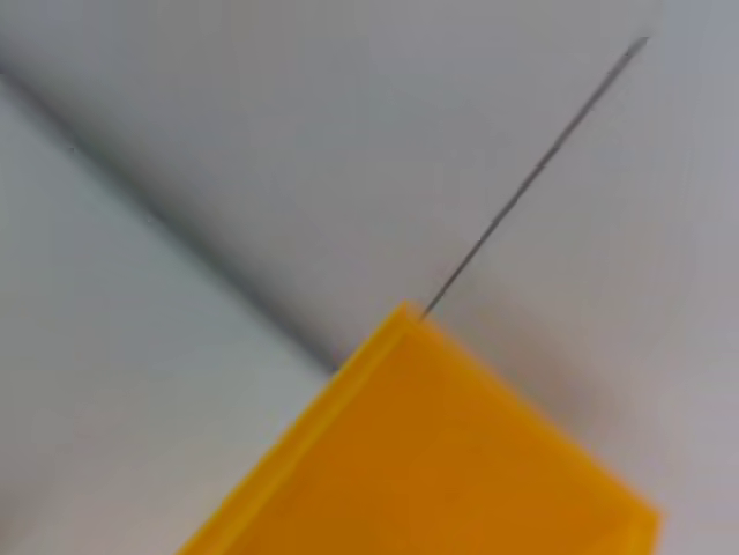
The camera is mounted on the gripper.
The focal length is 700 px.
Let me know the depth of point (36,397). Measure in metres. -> 0.322 m.
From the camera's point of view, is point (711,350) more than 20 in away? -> No.
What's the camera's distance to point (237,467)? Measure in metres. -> 0.343 m.
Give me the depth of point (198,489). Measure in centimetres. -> 32.7 cm.
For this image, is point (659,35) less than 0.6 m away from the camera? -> Yes.
